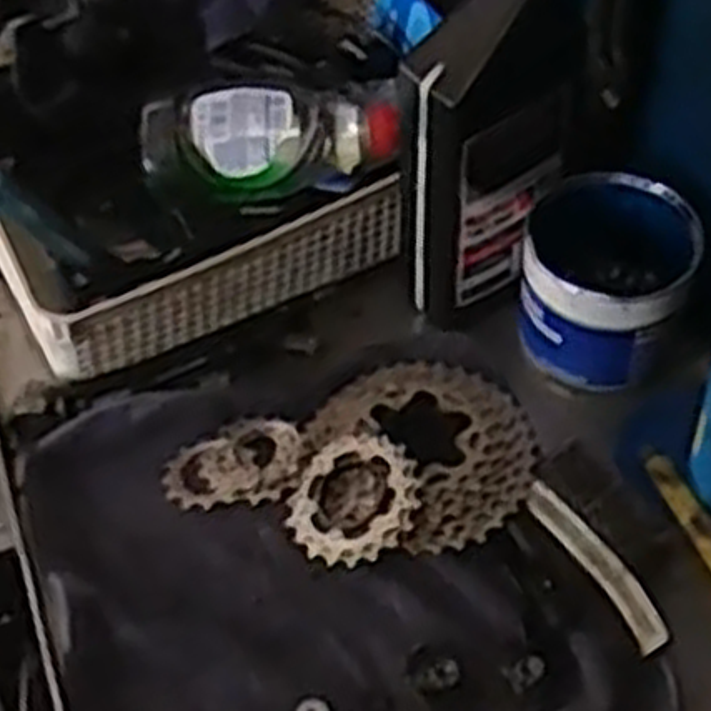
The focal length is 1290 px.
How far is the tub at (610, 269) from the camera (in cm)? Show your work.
Endpoints: (608, 172), (608, 392)
Physical size: about 13.2 cm
Size in the image = 392 - 172 = 220 px
Depth = focal length * physical size / size in the image = 1290 * 13.2 / 220 = 77.4 cm
